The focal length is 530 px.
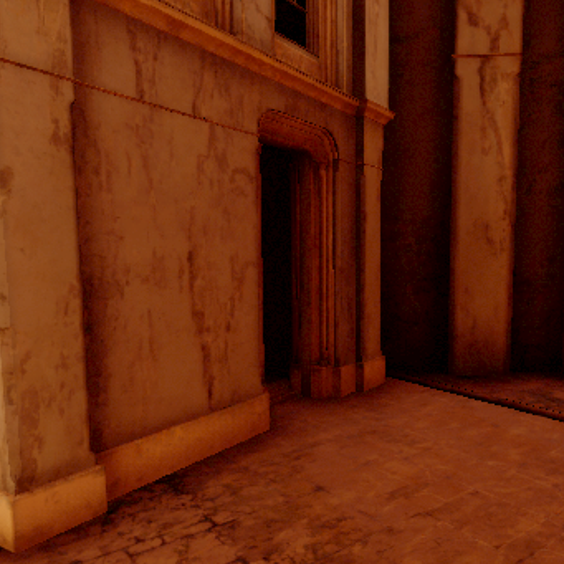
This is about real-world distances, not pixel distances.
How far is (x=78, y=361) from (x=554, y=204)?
8408 millimetres

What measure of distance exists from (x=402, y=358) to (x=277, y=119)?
17.1 ft

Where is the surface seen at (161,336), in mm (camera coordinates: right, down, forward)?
(-1167, 573, 5640)

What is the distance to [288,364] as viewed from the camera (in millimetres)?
8886

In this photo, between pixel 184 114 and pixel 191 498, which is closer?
pixel 191 498

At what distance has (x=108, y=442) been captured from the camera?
17.0ft

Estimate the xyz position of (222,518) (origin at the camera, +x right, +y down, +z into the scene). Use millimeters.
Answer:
(-485, 2063, 4634)

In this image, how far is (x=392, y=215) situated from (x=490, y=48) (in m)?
3.37

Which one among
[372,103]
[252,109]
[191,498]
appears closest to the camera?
[191,498]

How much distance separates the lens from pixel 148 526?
15.1 ft

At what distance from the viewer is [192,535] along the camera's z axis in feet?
14.4

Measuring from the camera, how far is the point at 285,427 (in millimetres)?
6974

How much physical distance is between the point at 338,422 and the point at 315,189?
11.5 feet

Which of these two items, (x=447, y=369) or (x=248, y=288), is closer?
(x=248, y=288)

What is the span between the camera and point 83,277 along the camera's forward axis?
4.99 meters

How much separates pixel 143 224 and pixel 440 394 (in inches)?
210

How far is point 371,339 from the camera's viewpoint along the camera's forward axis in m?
8.82

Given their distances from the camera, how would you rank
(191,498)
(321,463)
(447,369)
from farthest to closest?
(447,369) > (321,463) > (191,498)

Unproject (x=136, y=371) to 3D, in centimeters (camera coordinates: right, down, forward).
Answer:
(-135, 89, 542)

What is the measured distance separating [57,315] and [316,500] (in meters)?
2.74

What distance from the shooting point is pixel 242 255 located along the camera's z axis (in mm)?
6542

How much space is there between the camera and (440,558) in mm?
3734
